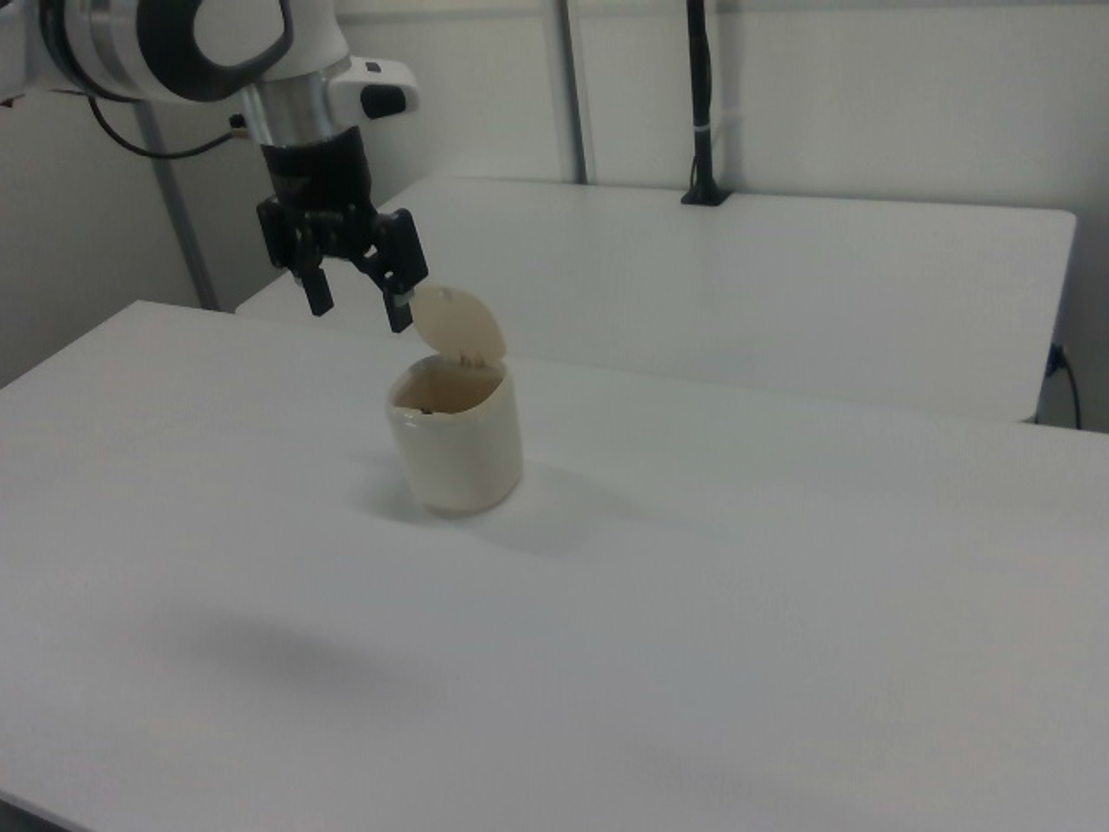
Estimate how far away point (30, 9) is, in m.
0.69
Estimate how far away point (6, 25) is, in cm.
67.5
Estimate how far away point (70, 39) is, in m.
0.68
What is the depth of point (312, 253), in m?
0.88
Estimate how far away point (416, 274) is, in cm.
84.0
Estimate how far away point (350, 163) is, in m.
0.80
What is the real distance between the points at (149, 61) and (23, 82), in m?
0.11
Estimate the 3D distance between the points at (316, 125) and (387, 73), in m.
0.07
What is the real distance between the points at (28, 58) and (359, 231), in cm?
25.2
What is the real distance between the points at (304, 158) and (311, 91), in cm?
5.2
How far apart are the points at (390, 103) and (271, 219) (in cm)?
16.1
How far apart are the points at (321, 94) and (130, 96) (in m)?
0.13
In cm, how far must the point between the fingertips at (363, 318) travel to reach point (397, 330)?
4.9
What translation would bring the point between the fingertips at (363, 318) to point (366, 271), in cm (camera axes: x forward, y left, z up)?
-6.2, -1.4, 3.2
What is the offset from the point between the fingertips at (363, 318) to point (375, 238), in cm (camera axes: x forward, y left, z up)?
-4.7, -1.8, 6.1
